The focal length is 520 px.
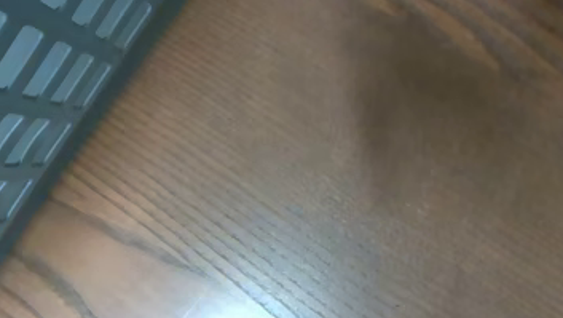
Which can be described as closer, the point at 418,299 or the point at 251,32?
the point at 418,299

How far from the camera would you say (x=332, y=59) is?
300mm

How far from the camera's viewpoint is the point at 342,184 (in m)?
0.292

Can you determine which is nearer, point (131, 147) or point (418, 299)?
point (418, 299)

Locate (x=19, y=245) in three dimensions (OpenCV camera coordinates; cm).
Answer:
(-16.4, 5.4, 31.9)

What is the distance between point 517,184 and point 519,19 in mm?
89

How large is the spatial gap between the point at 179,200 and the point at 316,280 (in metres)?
0.093

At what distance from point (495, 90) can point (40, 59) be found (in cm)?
22.5

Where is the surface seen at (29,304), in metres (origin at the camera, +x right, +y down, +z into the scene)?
(-0.157, 0.090, 0.314)

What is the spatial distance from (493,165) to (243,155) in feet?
0.456

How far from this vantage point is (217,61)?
0.309 meters

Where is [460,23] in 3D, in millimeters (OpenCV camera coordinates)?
(98, -74, 291)

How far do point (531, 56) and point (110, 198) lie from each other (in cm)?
25.3

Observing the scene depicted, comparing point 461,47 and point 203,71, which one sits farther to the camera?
point 203,71

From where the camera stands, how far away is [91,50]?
24.0cm

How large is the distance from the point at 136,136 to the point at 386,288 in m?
0.171

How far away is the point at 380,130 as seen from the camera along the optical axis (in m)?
0.292

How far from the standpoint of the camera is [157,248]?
305 millimetres

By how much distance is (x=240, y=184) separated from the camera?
0.988 feet

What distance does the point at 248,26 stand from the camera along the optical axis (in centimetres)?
30.9

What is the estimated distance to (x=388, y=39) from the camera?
0.971 feet
